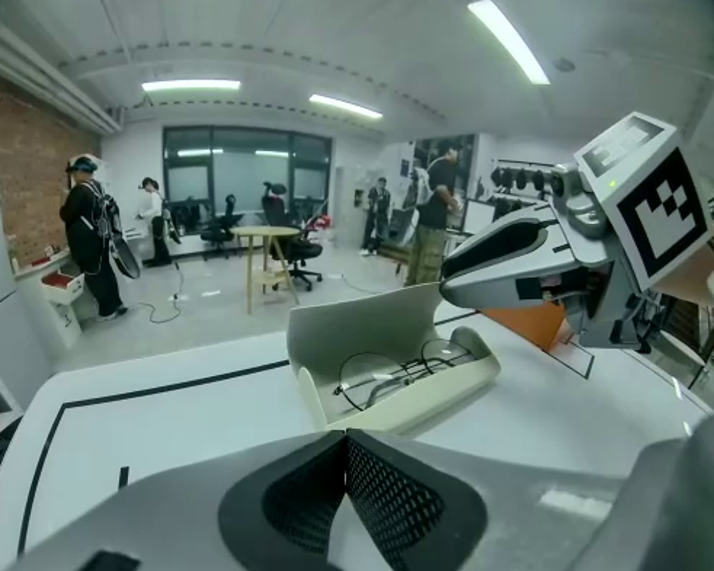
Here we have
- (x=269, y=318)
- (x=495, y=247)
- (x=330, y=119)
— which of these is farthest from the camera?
(x=330, y=119)

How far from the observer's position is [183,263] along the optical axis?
314.2cm

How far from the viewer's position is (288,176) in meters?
4.487

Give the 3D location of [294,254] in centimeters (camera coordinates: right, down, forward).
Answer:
(-68.1, -34.5, 236.3)

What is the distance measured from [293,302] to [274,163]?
143.58 inches

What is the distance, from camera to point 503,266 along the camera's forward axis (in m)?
0.132

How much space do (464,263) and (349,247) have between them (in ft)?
16.178

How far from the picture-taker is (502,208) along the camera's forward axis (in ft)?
8.884

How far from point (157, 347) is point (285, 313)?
42.82 inches

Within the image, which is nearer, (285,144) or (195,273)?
(195,273)

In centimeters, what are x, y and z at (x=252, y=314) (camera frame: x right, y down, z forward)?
(-93.8, 24.5, 182.8)

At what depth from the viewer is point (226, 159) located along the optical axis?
3720 mm

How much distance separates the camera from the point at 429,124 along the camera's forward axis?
376.5 centimetres

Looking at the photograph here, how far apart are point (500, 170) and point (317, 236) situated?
12.064 ft

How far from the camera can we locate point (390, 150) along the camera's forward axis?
17.144 ft

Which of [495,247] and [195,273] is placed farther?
[195,273]

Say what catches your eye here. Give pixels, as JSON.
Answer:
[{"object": "open case", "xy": [399, 382]}]

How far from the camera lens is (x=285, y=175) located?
4.441 meters
